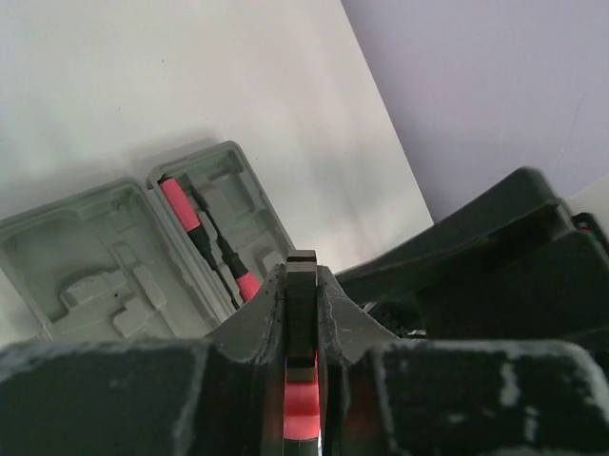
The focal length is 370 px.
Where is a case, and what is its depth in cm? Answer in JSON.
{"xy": [102, 261], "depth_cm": 31.0}
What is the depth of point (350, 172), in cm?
61.1
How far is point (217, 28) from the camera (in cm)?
48.4
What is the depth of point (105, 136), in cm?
34.6
